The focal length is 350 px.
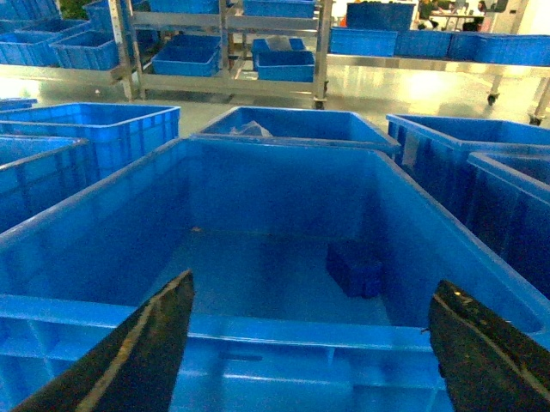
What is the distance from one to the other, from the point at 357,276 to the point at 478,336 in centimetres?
34.8

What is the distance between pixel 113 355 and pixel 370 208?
0.471 m

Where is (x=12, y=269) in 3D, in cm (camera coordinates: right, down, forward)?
(-16.7, 3.4, 21.4)

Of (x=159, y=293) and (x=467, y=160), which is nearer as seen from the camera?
(x=159, y=293)

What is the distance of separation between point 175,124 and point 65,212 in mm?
763

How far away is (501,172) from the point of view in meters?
0.445

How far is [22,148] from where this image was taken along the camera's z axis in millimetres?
534

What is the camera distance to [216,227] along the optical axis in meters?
0.594

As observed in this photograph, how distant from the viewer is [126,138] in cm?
70.0

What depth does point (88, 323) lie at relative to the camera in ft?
0.503

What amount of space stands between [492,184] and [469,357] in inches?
18.87

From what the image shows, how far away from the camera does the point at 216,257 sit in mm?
522

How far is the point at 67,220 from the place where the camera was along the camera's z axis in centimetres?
26.6

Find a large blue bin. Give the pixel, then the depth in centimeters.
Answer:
(257, 330), 15.8 centimeters

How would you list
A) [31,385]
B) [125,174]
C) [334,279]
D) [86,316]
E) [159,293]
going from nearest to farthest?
1. [159,293]
2. [86,316]
3. [31,385]
4. [125,174]
5. [334,279]

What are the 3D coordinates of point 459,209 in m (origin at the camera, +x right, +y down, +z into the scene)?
(0.301, -0.010, 0.588)

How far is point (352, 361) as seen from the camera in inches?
6.52

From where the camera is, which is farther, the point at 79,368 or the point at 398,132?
the point at 398,132
